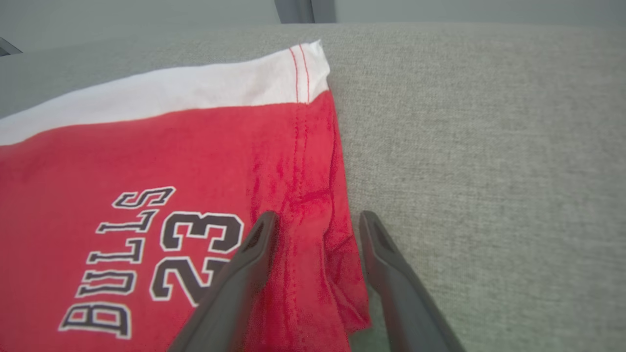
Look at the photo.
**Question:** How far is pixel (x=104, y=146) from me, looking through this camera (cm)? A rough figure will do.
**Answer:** around 12 centimeters

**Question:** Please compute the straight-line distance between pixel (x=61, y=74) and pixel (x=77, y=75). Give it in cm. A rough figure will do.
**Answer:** around 3 centimeters

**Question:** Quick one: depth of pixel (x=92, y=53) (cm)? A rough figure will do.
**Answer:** around 22 centimeters

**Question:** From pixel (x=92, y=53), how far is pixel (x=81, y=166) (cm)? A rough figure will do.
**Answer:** around 19 centimeters

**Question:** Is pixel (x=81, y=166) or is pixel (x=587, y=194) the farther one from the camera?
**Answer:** pixel (x=81, y=166)

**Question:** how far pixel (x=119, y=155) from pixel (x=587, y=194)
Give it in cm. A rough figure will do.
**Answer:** around 20 centimeters

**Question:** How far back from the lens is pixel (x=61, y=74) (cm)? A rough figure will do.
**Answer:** around 21 centimeters

